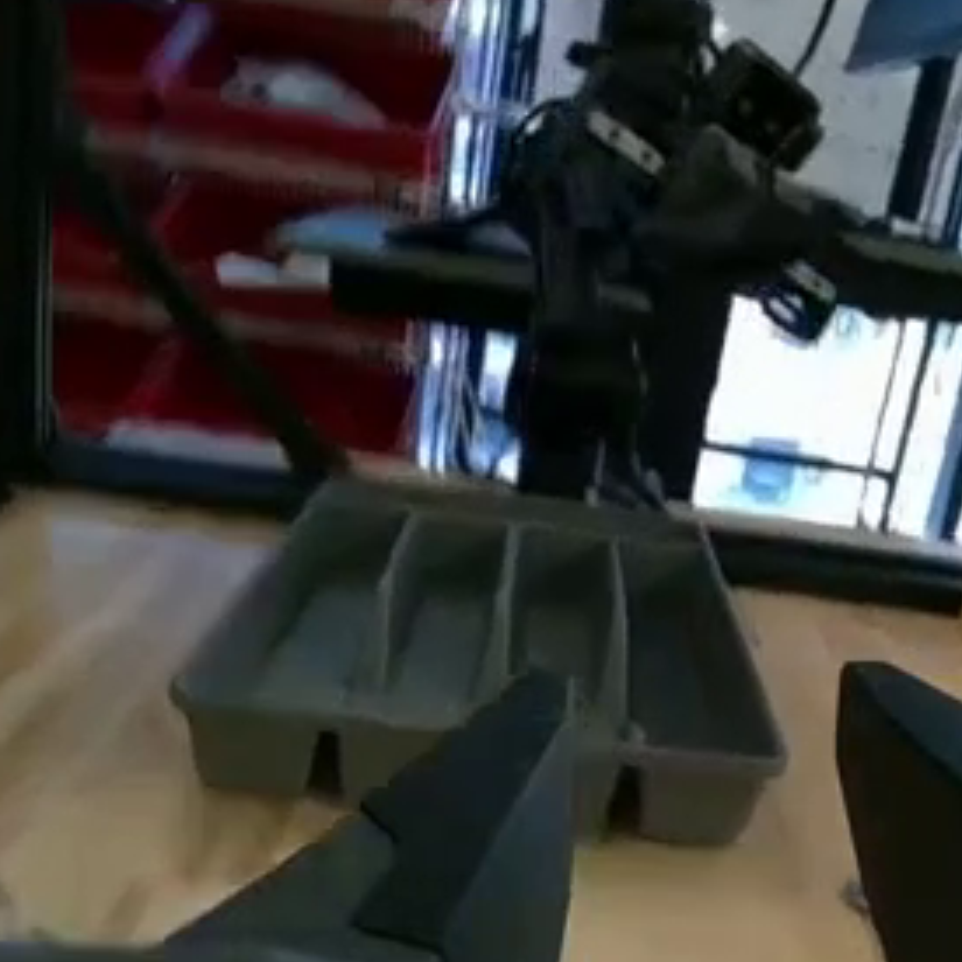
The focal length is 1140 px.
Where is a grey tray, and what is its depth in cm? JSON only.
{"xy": [428, 592], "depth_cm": 65.4}
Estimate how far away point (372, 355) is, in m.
2.560
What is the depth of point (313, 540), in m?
0.639
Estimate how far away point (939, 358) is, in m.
3.407
